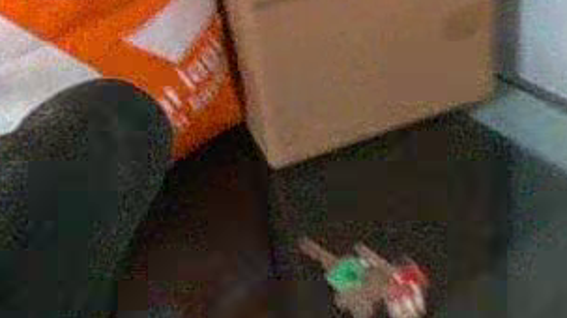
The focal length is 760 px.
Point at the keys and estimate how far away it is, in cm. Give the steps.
Location: (373, 290)
Opposite edges: (348, 313), (421, 271)
Size in pixels = sqrt((421 - 348)**2 + (313 - 271)**2) = 84 px
True size ~ 4.8 cm
Distance from the camera = focal length * true size / size in pixels = 760 * 4.8 / 84 = 43.4 cm
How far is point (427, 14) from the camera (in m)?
0.50
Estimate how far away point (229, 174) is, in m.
0.51
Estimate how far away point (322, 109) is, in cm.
50.5
